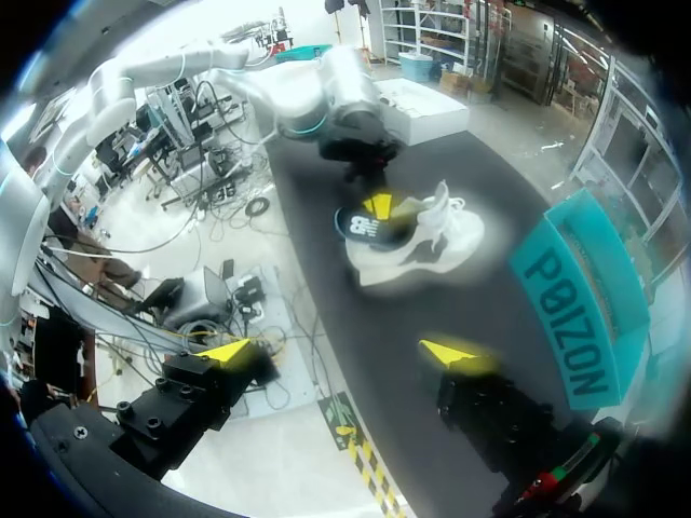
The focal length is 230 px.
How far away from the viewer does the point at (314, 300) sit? I'd estimate 42.0 cm.
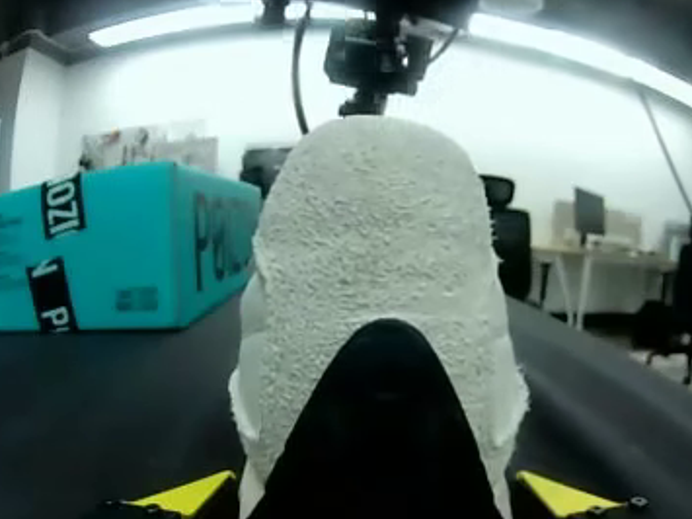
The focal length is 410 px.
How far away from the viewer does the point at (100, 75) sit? I'd estimate 300.8 cm.
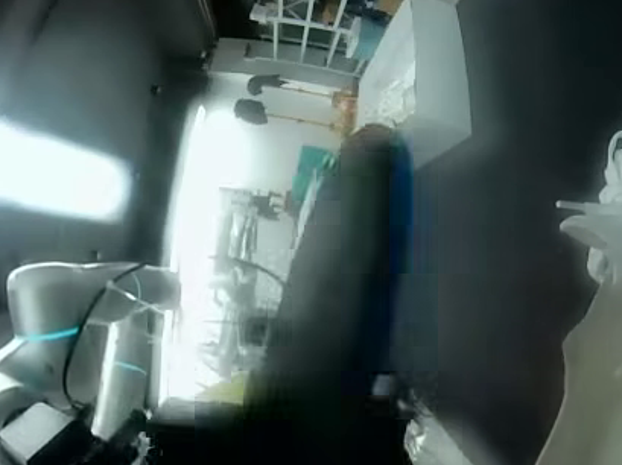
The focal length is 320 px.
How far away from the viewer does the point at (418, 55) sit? I'd estimate 42.7 cm.
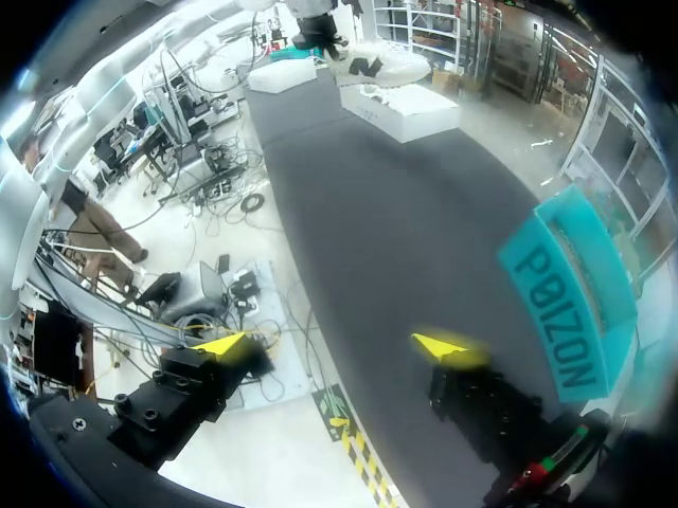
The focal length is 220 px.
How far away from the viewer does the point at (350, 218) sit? I'd estimate 48.8 cm.
